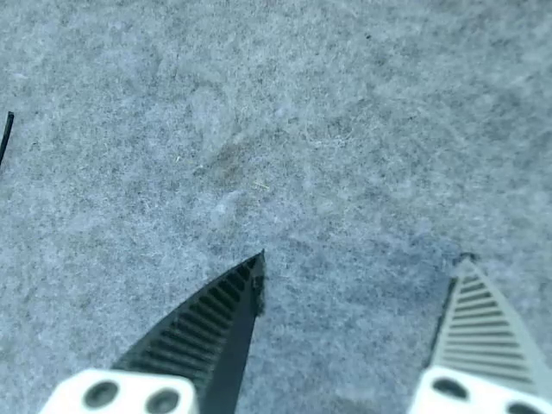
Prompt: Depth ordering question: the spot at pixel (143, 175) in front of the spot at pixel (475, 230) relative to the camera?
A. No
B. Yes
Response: A. No

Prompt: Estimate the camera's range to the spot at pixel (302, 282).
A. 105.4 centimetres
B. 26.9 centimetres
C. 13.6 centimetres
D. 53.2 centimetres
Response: C. 13.6 centimetres

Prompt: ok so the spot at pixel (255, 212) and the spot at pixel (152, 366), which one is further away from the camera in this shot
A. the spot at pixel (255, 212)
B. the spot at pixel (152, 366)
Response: A. the spot at pixel (255, 212)

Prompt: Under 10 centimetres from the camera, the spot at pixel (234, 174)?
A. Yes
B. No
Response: B. No

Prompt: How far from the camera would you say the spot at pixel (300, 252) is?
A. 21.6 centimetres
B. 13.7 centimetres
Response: B. 13.7 centimetres

